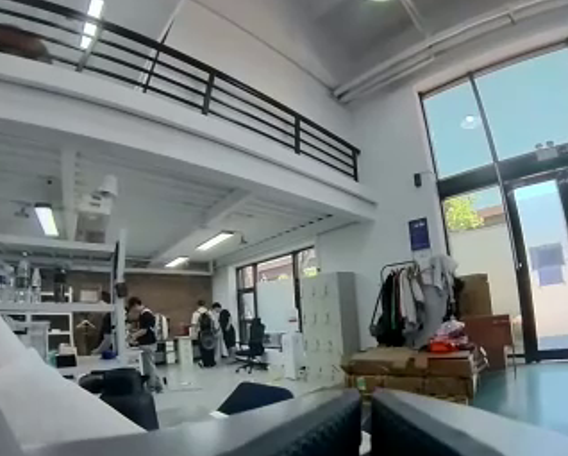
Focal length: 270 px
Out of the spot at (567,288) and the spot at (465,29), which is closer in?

The spot at (567,288) is nearer the lens.

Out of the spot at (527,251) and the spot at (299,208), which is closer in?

The spot at (527,251) is nearer the lens.

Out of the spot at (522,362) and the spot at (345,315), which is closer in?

The spot at (522,362) is nearer the lens.

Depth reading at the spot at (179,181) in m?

Maybe 3.52 metres.

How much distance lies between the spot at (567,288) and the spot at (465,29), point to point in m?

That's roughly 4.07 metres.

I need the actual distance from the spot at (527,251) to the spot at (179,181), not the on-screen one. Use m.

roughly 4.65 metres

